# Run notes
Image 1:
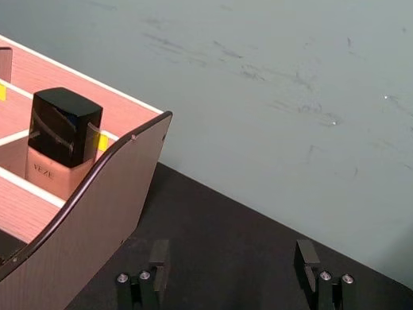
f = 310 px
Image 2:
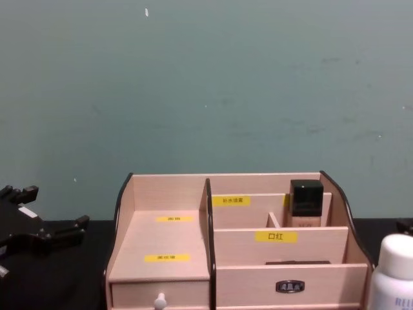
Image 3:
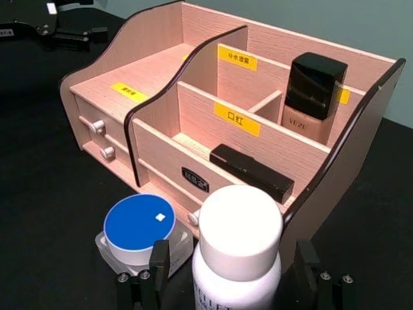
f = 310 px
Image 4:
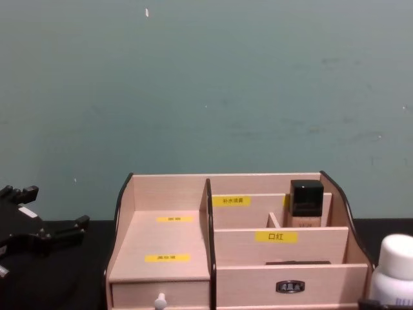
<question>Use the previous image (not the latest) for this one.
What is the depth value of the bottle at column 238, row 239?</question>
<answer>Roughly 125 millimetres.</answer>
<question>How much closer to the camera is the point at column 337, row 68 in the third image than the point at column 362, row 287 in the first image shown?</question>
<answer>152 millimetres.</answer>
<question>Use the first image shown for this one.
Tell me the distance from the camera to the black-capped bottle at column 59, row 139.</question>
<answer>Roughly 202 millimetres.</answer>
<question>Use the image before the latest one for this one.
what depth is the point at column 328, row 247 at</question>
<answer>Roughly 280 millimetres.</answer>
